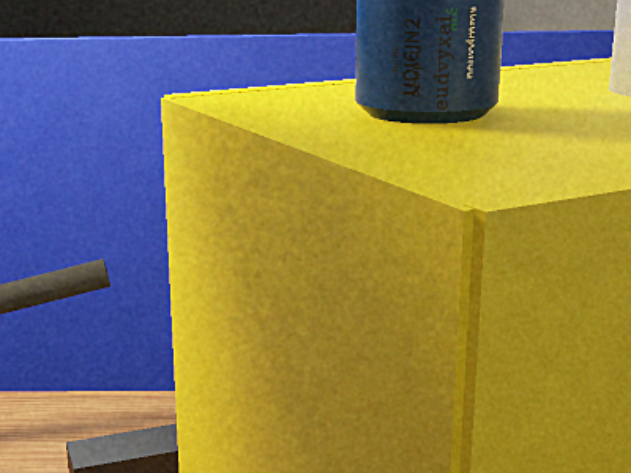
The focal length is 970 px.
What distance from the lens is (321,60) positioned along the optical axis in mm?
1008

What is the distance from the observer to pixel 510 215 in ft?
0.912

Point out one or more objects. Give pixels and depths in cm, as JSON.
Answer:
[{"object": "block", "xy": [123, 459], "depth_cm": 68.2}]

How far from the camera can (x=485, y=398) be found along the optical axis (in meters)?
0.292

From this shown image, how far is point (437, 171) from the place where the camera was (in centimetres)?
32.5

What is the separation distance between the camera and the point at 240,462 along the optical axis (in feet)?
1.500
